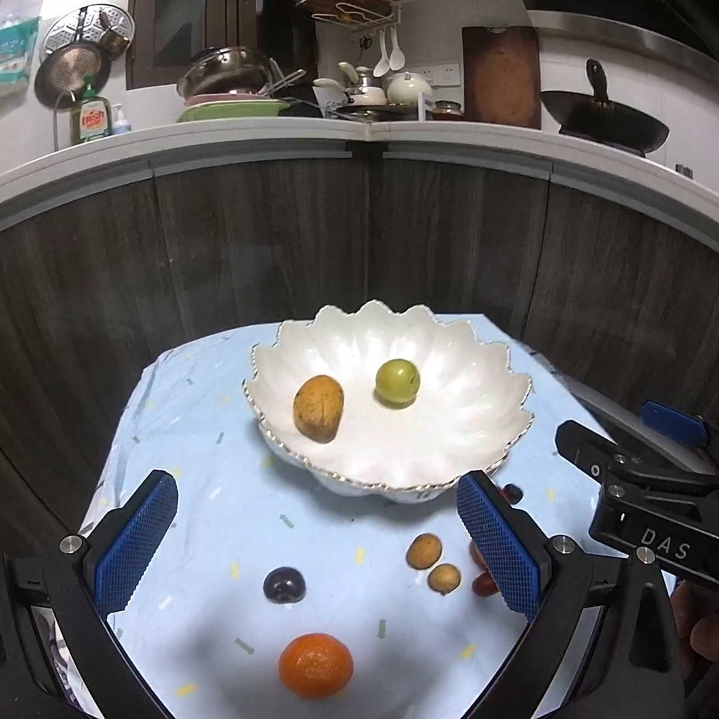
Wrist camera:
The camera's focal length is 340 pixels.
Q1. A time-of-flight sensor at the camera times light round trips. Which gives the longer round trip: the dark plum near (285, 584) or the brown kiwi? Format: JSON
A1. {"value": "the brown kiwi"}

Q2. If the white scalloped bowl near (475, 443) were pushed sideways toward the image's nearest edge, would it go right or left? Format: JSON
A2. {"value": "right"}

